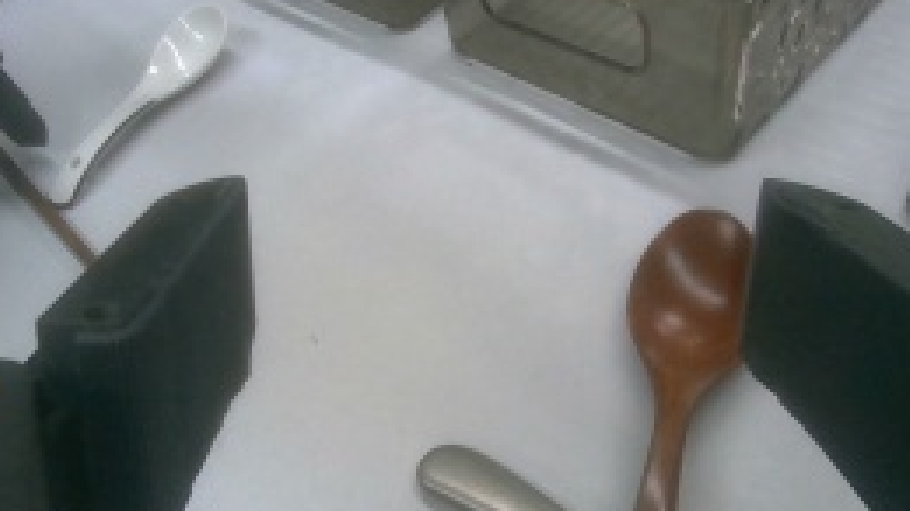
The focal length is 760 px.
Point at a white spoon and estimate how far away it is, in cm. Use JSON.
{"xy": [190, 43], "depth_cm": 40.8}
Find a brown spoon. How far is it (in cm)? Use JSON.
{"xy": [684, 306], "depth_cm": 23.1}
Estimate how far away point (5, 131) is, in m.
0.367
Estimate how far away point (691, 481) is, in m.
0.212
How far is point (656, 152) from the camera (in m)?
0.304
